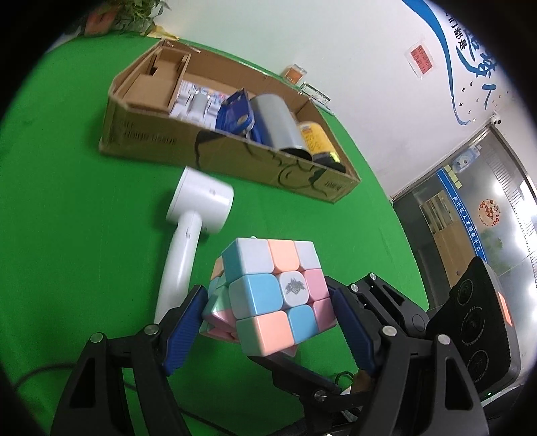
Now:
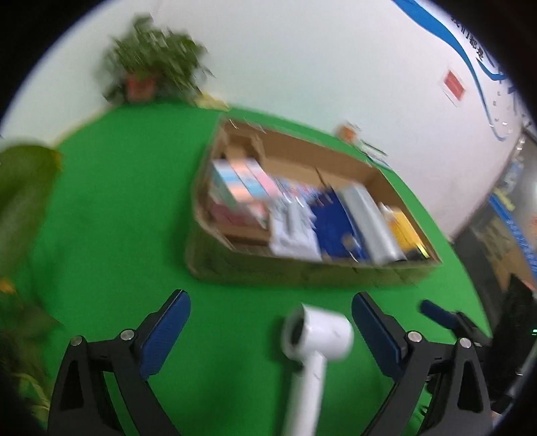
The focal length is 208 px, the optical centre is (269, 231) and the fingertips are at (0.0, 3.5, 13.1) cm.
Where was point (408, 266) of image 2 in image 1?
[314, 163]
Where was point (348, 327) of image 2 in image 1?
[230, 194]
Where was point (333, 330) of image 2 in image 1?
[211, 190]
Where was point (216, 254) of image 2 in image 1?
[117, 120]
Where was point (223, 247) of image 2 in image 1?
[121, 109]
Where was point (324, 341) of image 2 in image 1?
[198, 197]
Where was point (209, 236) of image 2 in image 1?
[113, 102]
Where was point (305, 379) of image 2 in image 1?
[175, 236]
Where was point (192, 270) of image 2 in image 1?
[100, 146]
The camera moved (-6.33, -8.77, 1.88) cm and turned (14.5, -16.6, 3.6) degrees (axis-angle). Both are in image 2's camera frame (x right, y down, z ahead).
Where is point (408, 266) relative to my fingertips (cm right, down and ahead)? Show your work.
In image 1: (314, 163)
Lens distortion: too large to triangulate
Depth by eye ≈ 26.8 cm
Right of the camera ≈ 21.7 cm
Down from the camera ≈ 5.5 cm
From the fingertips = (right, down, depth) − fingertips = (21.7, 5.5, 26.8) − (0.0, 3.5, 13.1) = (21.7, 2.0, 13.7) cm
Between the fingers? no
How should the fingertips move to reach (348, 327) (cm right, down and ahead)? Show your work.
In image 1: (230, 194)
Lens distortion: too large to triangulate
Depth by eye ≈ 19.2 cm
Right of the camera ≈ 8.4 cm
Down from the camera ≈ 10.2 cm
From the fingertips = (right, down, depth) − fingertips = (8.4, 10.2, 19.2) − (0.0, 3.5, 13.1) = (8.4, 6.7, 6.1) cm
Between the fingers? no
